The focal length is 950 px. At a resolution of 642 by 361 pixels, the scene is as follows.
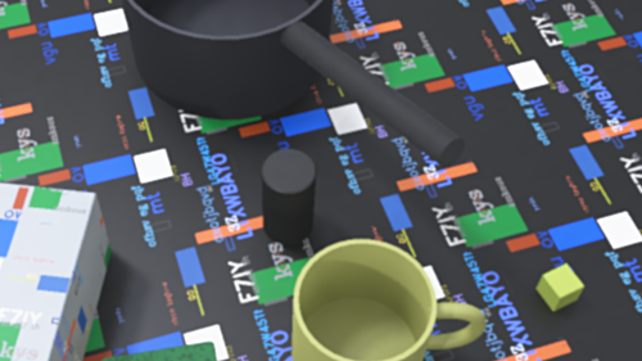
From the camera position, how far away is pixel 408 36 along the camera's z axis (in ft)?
2.690

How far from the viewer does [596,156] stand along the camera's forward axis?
0.754 metres

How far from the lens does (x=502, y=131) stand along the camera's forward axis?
2.507 ft

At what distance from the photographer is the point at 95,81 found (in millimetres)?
778

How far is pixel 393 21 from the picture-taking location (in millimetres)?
830

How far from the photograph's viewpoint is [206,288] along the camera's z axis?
0.672 meters

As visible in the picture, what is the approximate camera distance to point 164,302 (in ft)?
2.178

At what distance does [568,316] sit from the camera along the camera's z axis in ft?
2.202

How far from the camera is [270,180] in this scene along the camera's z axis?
0.644 metres
